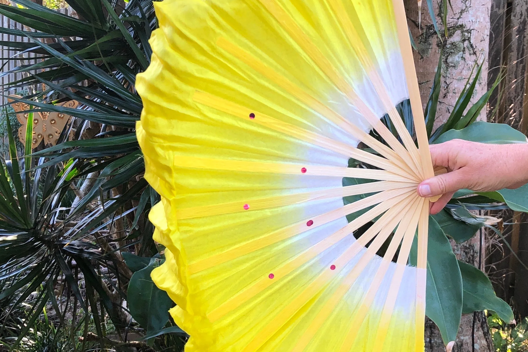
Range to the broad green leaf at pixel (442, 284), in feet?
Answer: From the lens, the broad green leaf at pixel (442, 284) is about 4.3 ft away.
